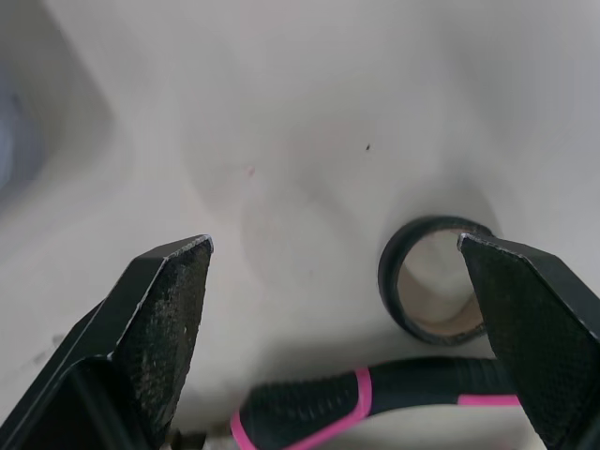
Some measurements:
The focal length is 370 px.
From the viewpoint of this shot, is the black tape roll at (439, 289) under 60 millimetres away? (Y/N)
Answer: N.
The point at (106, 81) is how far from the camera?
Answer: Roughly 109 millimetres from the viewpoint.
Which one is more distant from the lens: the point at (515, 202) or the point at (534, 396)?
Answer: That would be the point at (515, 202).
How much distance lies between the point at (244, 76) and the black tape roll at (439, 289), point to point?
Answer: It's about 96 millimetres.
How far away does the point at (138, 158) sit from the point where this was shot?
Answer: 113 millimetres or so.
